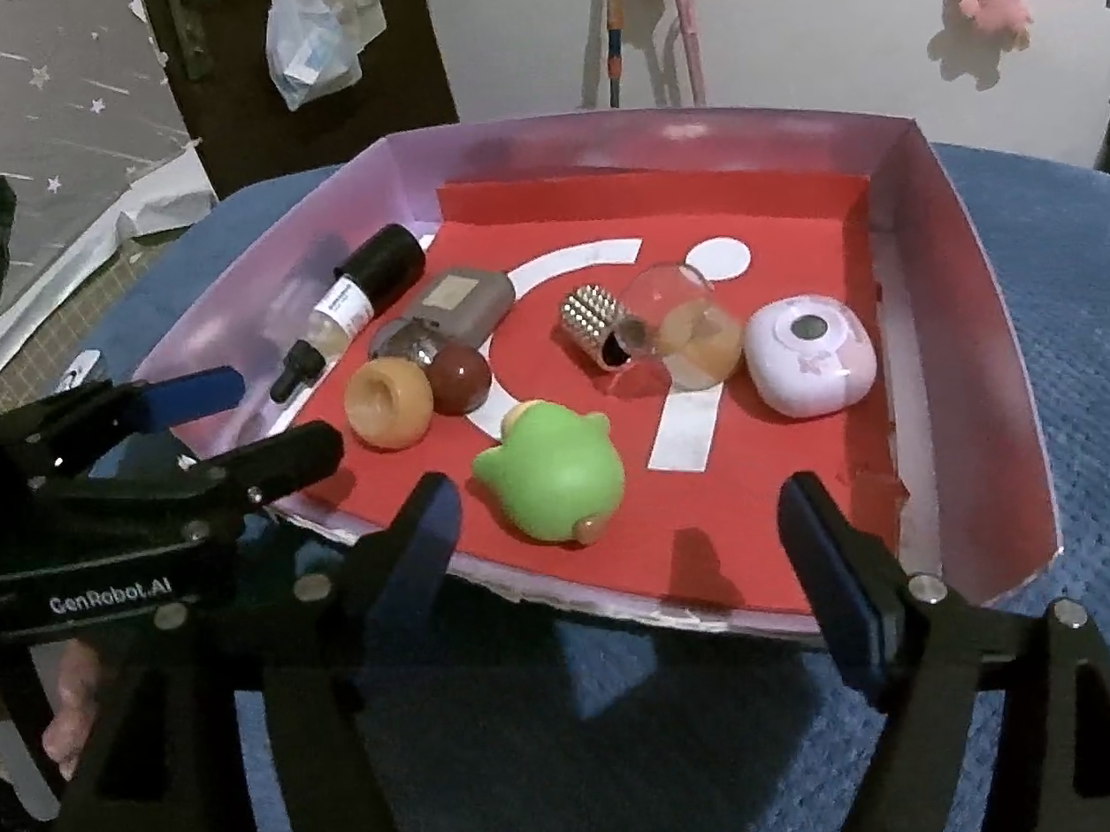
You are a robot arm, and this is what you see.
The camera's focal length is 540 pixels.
[request] Scanning upward from the bottom edge of the image, which of the green toy or the studded silver cylinder at (596, 323) do you hit last?
[reply] the studded silver cylinder
[request] If fog creeps into the image from the top edge, which of the green toy or the studded silver cylinder at (596, 323) is swallowed first?
[reply] the studded silver cylinder
